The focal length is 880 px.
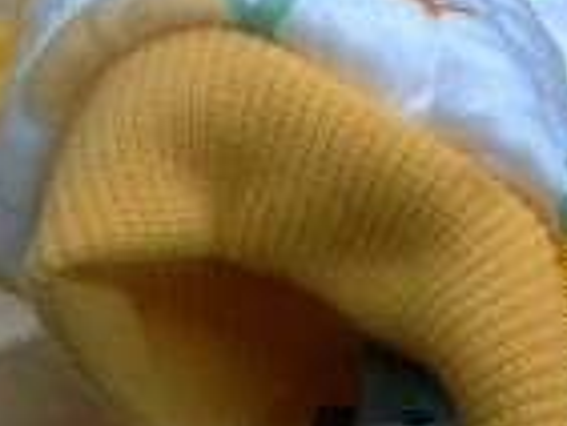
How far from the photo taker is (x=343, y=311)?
8.8 centimetres

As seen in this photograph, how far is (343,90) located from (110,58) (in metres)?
0.02

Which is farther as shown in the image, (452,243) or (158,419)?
(158,419)

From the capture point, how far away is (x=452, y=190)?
0.08m

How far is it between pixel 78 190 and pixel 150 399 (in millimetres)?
26

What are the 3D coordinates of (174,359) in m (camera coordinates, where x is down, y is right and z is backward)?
(0.016, -0.012, -0.099)

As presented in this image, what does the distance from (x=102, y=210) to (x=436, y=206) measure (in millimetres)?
32

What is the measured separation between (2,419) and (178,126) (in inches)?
5.25

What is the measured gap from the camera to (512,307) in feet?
0.26

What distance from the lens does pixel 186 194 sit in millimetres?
86

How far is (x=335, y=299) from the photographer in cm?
8.7

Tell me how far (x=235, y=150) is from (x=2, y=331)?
0.469 feet

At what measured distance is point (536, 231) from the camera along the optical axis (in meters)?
0.08

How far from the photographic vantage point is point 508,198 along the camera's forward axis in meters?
0.08

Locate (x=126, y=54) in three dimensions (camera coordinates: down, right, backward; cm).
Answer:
(-1.5, -1.5, -9.0)

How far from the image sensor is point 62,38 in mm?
95

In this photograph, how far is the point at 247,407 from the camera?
0.336ft

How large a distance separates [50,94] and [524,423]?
5.9 centimetres

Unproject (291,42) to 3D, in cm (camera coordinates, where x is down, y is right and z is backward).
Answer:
(-1.6, 0.1, -8.5)
